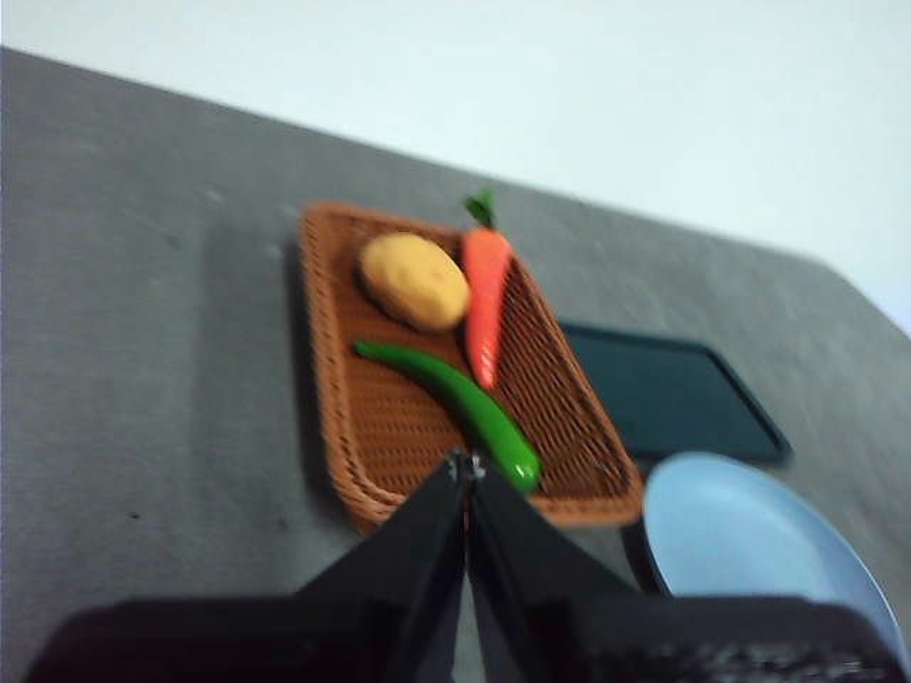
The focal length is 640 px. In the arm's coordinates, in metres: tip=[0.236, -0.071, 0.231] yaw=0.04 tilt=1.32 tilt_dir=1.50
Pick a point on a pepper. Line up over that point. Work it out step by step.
Pepper: pixel (456, 400)
Spot straight below the gripper: below the picture
Gap right in the picture ≈ 0.064 m
Gap up in the picture ≈ 0.242 m
Picture right, in the arm's axes = (cos(yaw), sin(yaw)) = (cos(0.04), sin(0.04)) = (0.999, 0.040)
Picture up, in the arm's axes = (-sin(yaw), cos(yaw)) = (-0.040, 0.999)
Move = gap right * picture right + gap up * picture up = 0.064 * (0.999, 0.040) + 0.242 * (-0.040, 0.999) = (0.054, 0.244) m
Target = tip + move = (0.236, -0.071) + (0.054, 0.244) = (0.290, 0.173) m
Distance to move = sqrt(0.054^2 + 0.244^2) = 0.250 m
Already lined up (within 0.02 m)? 0.250 >= 0.02, so no
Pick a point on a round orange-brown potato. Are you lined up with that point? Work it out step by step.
Round orange-brown potato: pixel (414, 279)
Spot straight below the gripper: below the picture
Gap right in the picture ≈ 0.018 m
Gap up in the picture ≈ 0.322 m
Picture right, in the arm's axes = (cos(yaw), sin(yaw)) = (cos(0.04), sin(0.04)) = (0.999, 0.040)
Picture up, in the arm's axes = (-sin(yaw), cos(yaw)) = (-0.040, 0.999)
Move = gap right * picture right + gap up * picture up = 0.018 * (0.999, 0.040) + 0.322 * (-0.040, 0.999) = (0.005, 0.322) m
Target = tip + move = (0.236, -0.071) + (0.005, 0.322) = (0.241, 0.251) m
Distance to move = sqrt(0.005^2 + 0.322^2) = 0.322 m
Lined up (within 0.02 m)? 0.322 >= 0.02, so no
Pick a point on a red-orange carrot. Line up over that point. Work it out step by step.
Red-orange carrot: pixel (484, 299)
Spot straight below the gripper: below the picture
Gap right in the picture ≈ 0.077 m
Gap up in the picture ≈ 0.340 m
Picture right, in the arm's axes = (cos(yaw), sin(yaw)) = (cos(0.04), sin(0.04)) = (0.999, 0.040)
Picture up, in the arm's axes = (-sin(yaw), cos(yaw)) = (-0.040, 0.999)
Move = gap right * picture right + gap up * picture up = 0.077 * (0.999, 0.040) + 0.340 * (-0.040, 0.999) = (0.063, 0.343) m
Target = tip + move = (0.236, -0.071) + (0.063, 0.343) = (0.299, 0.272) m
Distance to move = sqrt(0.063^2 + 0.343^2) = 0.349 m
Already lined up (within 0.02 m)? 0.349 >= 0.02, so no
